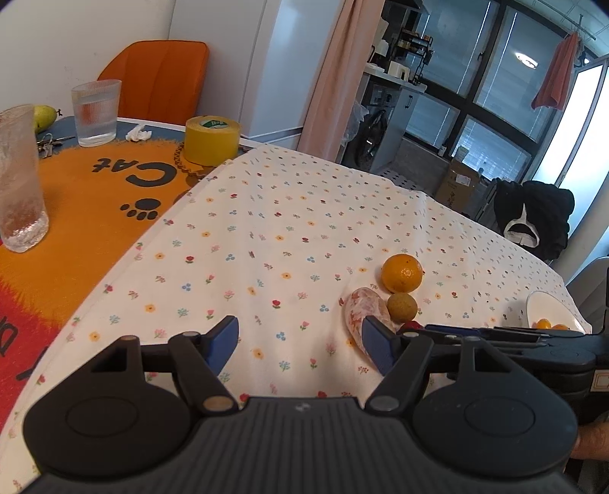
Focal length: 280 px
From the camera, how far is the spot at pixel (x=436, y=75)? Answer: Maybe 208 centimetres.
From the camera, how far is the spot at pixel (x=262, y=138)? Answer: Maybe 91 centimetres.
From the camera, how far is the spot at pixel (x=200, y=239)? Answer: Maybe 24 centimetres.
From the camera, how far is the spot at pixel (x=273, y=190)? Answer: Maybe 34 centimetres.
